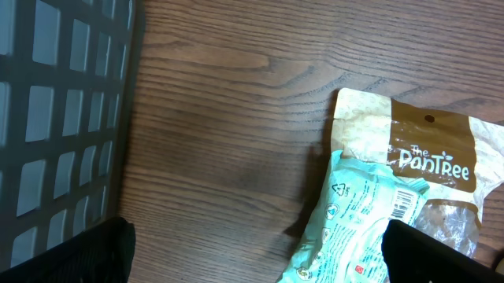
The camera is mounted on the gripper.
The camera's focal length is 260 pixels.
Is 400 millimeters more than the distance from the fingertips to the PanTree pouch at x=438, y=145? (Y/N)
Y
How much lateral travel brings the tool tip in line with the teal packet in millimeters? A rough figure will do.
81 right
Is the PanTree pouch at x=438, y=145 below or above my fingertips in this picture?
above
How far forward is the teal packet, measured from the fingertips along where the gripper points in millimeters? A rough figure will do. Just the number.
74
